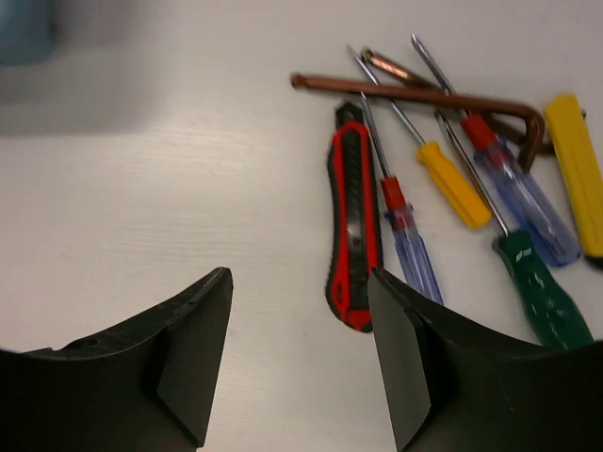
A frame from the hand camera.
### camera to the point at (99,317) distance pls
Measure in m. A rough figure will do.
0.28 m

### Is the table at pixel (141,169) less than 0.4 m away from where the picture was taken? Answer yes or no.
Yes

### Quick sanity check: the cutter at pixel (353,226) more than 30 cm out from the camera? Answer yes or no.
No

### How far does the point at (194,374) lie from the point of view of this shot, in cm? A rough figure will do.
10 cm

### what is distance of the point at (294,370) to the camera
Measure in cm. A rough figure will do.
27 cm

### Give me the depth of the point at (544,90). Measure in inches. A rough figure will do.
10 in

